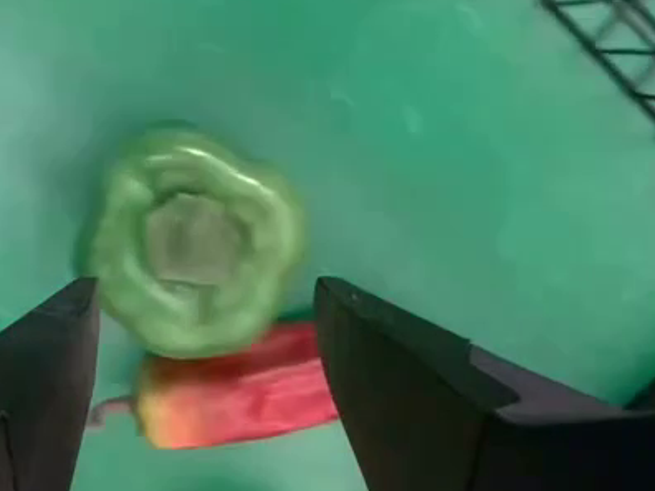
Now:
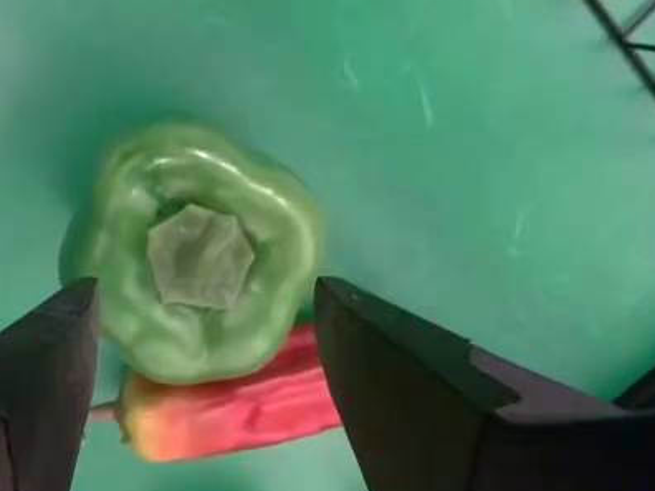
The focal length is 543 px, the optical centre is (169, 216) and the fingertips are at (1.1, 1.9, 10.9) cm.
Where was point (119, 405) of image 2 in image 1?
[134, 396]
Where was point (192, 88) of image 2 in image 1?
[192, 107]
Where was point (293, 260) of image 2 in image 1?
[276, 240]
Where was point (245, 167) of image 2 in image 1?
[232, 162]
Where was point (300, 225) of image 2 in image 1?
[281, 210]
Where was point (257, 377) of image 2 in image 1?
[260, 366]
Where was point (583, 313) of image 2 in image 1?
[583, 312]
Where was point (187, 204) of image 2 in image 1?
[179, 193]
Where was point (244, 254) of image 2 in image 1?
[231, 234]
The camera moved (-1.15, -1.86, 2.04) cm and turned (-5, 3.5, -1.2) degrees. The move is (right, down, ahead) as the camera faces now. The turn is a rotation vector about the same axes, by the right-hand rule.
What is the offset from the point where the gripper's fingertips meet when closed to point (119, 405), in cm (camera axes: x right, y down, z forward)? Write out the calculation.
In image 1: (134, 396)
Lens distortion: small
With the camera's turn undone = (134, 396) rotated by (5, -3.5, 1.2) degrees = (99, 345)
Disparity in y = 345 - 405 = -60 px
Pixels from centre = 345 - 216 = 129 px
Depth = (focal length * move down - pixels from centre * move ahead) / disparity = (543 * (-1.86) - 129 * 2.04) / (-60) = (-1009.98 - 263.16) / (-60) = -1273.14 / (-60) = 21.2 cm
Right of the camera = (x - centre x) * depth / focal length = (119 - 169) * 21.2 / 543 = -2.0 cm
Down from the camera = (y - centre y) * depth / focal length = (405 - 216) * 21.2 / 543 = 7.4 cm
From the fingertips = (right, down, depth) - fingertips = (-2.0, 7.4, 21.2) - (1.1, 1.9, 10.9) = (-3.1, 5.5, 10.3) cm
Would the fingertips close on that exact spot? no
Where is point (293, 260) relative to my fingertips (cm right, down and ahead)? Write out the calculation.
In image 1: (276, 240)
Lens distortion: small
With the camera's turn undone = (276, 240) rotated by (5, -3.5, 1.2) degrees = (242, 194)
Disparity in y = 194 - 260 = -66 px
Pixels from centre = 194 - 216 = -22 px
Depth = (focal length * move down - pixels from centre * move ahead) / disparity = (543 * (-1.86) - (-22) * 2.04) / (-66) = (-1009.98 - (-44.88)) / (-66) = -965.1 / (-66) = 14.6 cm
Right of the camera = (x - centre x) * depth / focal length = (293 - 169) * 14.6 / 543 = 3.3 cm
Down from the camera = (y - centre y) * depth / focal length = (260 - 216) * 14.6 / 543 = 1.2 cm
From the fingertips = (right, down, depth) - fingertips = (3.3, 1.2, 14.6) - (1.1, 1.9, 10.9) = (2.2, -0.7, 3.7) cm
Would the fingertips close on that exact spot? no
